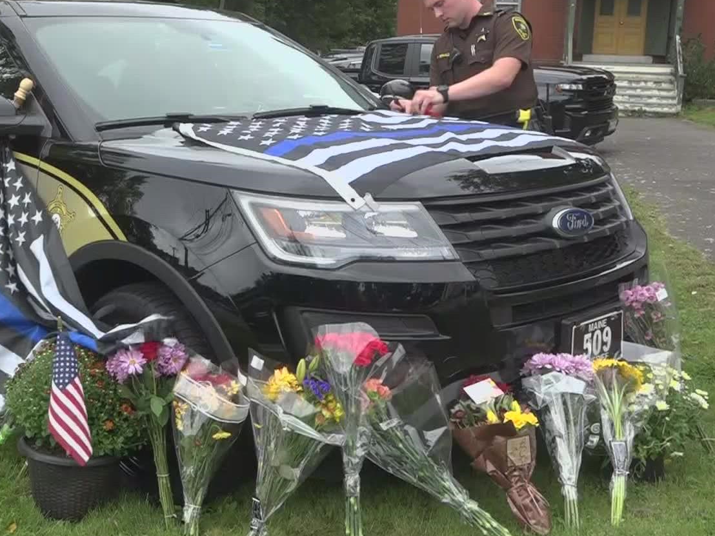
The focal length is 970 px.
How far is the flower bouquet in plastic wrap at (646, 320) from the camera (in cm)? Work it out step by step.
Opposite edges: (651, 272), (655, 364)
Real size ≈ 34.2 cm
Apparent size = √((655 - 651)² + (364 - 272)²) = 92 px
Distance from the camera = focal length × real size / apparent size = 970 × 34.2 / 92 = 360.6 cm
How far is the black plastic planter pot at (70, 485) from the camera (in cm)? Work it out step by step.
Opposite edges: (28, 478), (121, 478)
Real size ≈ 30.3 cm
Apparent size = 121 - 28 = 93 px
Distance from the camera = focal length × real size / apparent size = 970 × 30.3 / 93 = 316.0 cm
